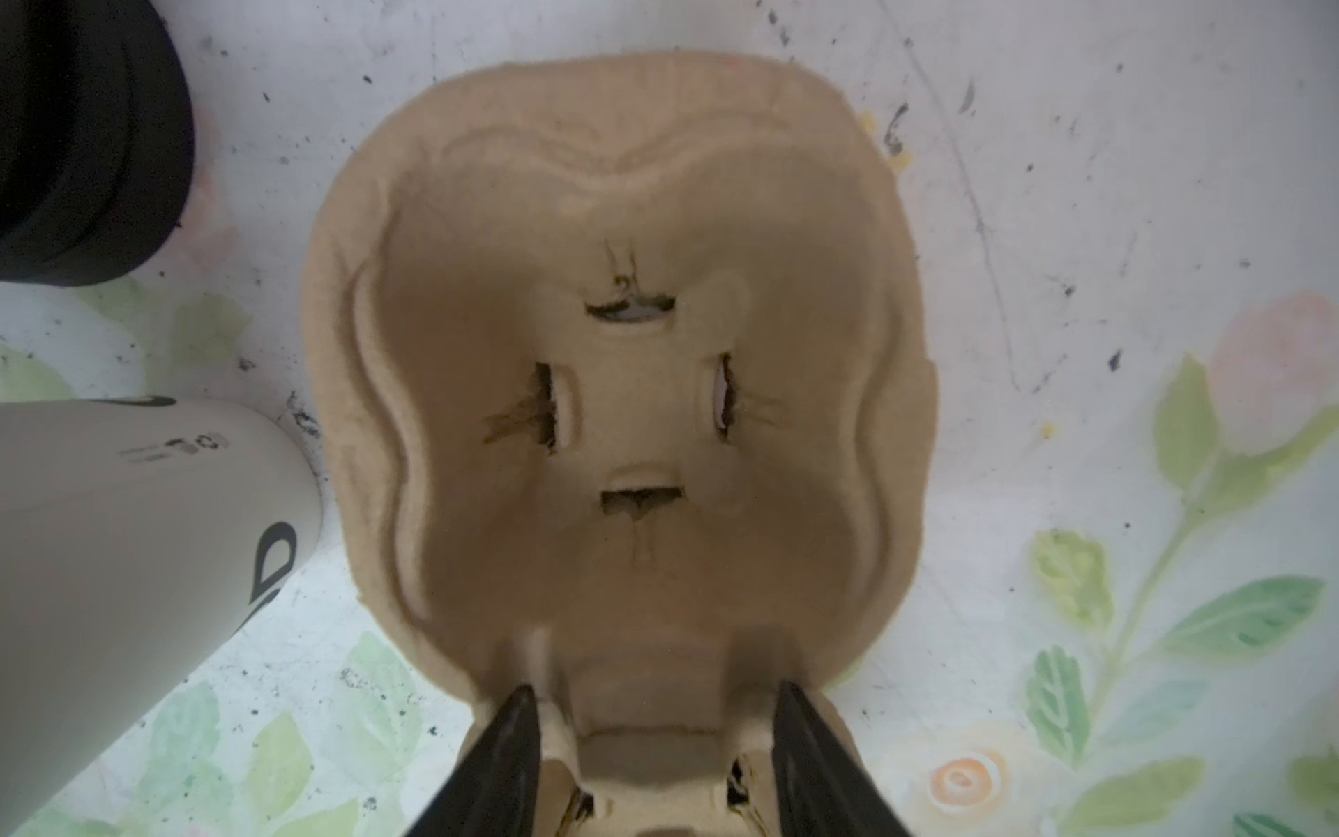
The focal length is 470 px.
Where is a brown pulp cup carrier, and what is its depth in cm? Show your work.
Pixel: (630, 217)
Endpoints: (330, 475), (935, 425)
Size in pixels = sqrt((935 - 330)^2 + (475 - 425)^2) = 607 px
Physical size: about 10.4 cm
Distance from the camera = focal length * physical size / size in pixels = 470 * 10.4 / 607 = 8.1 cm
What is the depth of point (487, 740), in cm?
7.8
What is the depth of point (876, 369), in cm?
7.7
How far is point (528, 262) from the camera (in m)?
0.093
